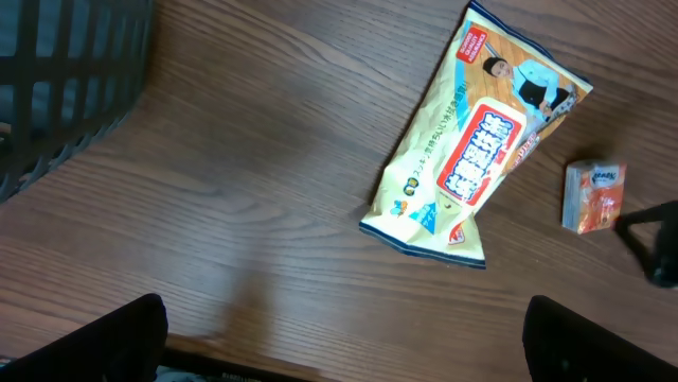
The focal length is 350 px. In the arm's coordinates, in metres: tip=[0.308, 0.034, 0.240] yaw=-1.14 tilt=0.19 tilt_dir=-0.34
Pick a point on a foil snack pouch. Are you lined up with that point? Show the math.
Foil snack pouch: pixel (502, 96)
Where the gripper would land: (306, 145)
Offset right in the image ≈ 0.184 m
Offset up in the image ≈ 0.048 m
Image right, in the arm's axes = (cos(yaw), sin(yaw)) = (cos(-1.14), sin(-1.14)) = (0.418, -0.909)
Image up, in the arm's axes = (-sin(yaw), cos(yaw)) = (0.909, 0.418)
Move = offset right · image right + offset up · image up = 0.184 · (0.418, -0.909) + 0.048 · (0.909, 0.418) = (0.121, -0.147) m
Goal = tip + move = (0.308, 0.034) + (0.121, -0.147) = (0.429, -0.113) m
Length of the move = √(0.121² + (-0.147)²) = 0.190 m
Lined up (within 0.02 m)? 0.190 ≥ 0.02, so no
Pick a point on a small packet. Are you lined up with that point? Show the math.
Small packet: pixel (594, 178)
Where the gripper would land: (306, 145)
Offset right in the image ≈ 0.290 m
Offset up in the image ≈ -0.032 m
Image right, in the arm's axes = (cos(yaw), sin(yaw)) = (cos(-1.14), sin(-1.14)) = (0.418, -0.909)
Image up, in the arm's axes = (-sin(yaw), cos(yaw)) = (0.909, 0.418)
Move = offset right · image right + offset up · image up = 0.290 · (0.418, -0.909) + (-0.032) · (0.909, 0.418) = (0.092, -0.277) m
Goal = tip + move = (0.308, 0.034) + (0.092, -0.277) = (0.400, -0.243) m
Length of the move = √(0.092² + (-0.277)²) = 0.292 m
Lined up (within 0.02 m)? 0.292 ≥ 0.02, so no
